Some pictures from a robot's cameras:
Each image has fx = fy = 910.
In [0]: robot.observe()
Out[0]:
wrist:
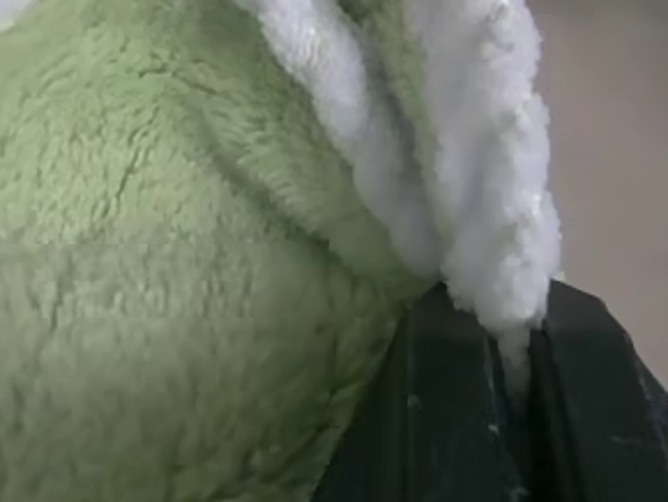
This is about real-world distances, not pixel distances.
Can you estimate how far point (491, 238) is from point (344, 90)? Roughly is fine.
21 mm

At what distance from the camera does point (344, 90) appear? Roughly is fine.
88 mm

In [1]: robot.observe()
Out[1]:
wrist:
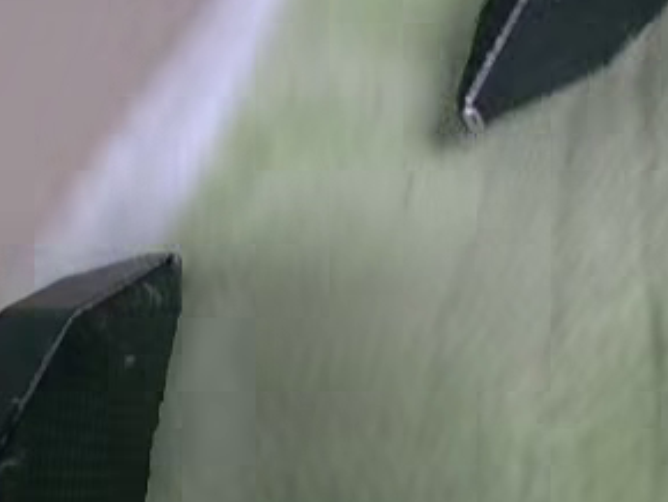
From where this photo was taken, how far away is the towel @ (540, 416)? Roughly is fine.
97 mm

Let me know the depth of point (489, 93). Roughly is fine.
121 mm

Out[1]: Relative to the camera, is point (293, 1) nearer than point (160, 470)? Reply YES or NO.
NO

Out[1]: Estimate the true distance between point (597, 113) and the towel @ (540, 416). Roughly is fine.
60 mm

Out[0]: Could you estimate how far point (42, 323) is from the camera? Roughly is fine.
84 mm

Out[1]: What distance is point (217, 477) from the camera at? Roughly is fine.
95 mm

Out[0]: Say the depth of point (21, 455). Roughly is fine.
79 mm

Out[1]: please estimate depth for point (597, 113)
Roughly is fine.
138 mm

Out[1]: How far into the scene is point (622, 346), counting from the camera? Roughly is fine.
103 mm

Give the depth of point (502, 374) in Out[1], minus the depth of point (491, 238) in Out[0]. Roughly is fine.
22 mm

